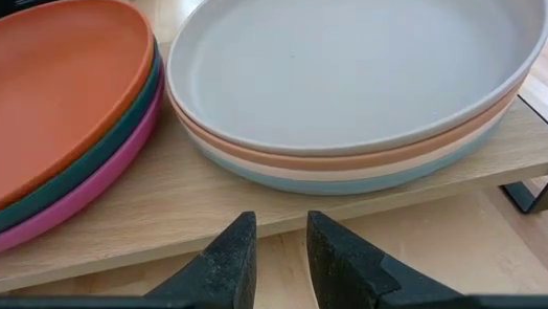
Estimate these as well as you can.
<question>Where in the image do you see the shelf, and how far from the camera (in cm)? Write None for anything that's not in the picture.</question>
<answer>[182, 216], 17 centimeters</answer>
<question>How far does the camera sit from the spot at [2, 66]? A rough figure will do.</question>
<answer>24 centimeters</answer>
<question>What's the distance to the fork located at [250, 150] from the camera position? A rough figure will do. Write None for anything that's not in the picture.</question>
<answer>None</answer>
